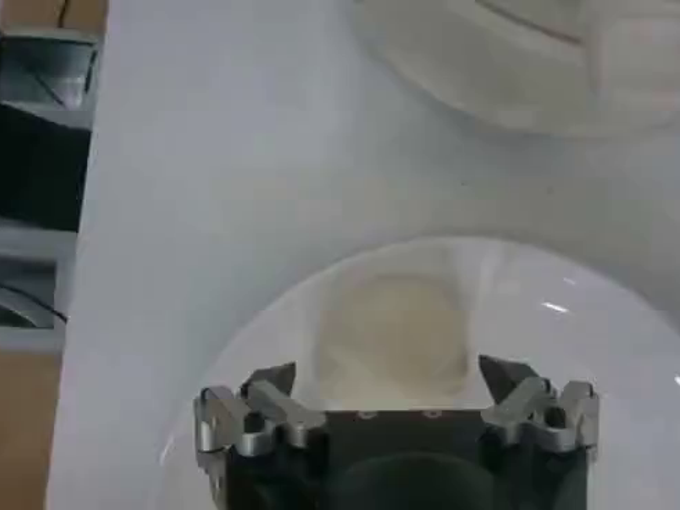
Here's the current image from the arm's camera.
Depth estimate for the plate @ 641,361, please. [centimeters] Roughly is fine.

23 centimeters.

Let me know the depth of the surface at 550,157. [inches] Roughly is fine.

It's 10 inches away.

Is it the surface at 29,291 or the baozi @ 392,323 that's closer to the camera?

I'd say the baozi @ 392,323.

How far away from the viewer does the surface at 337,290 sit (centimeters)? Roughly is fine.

It's 23 centimeters away.

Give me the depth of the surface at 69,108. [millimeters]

It's about 796 millimeters away.

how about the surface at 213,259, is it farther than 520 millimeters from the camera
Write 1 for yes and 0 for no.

0

